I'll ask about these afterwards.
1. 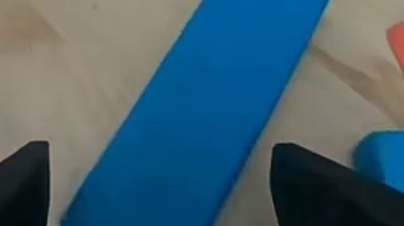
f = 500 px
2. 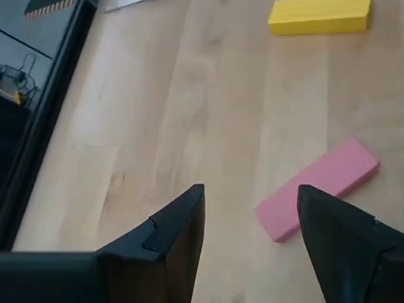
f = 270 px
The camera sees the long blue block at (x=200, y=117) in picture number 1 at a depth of 12 cm.
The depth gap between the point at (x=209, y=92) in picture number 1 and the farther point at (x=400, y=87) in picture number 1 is 2 cm.
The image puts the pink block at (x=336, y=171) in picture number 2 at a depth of 15 cm.
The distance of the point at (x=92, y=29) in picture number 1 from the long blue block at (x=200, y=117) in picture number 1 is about 5 cm.
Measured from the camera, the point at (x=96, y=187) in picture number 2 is 26 cm away.
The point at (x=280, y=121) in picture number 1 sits 14 cm from the camera.
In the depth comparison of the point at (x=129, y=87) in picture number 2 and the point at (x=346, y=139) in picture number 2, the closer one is the point at (x=346, y=139) in picture number 2.
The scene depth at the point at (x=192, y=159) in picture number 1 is 12 cm.
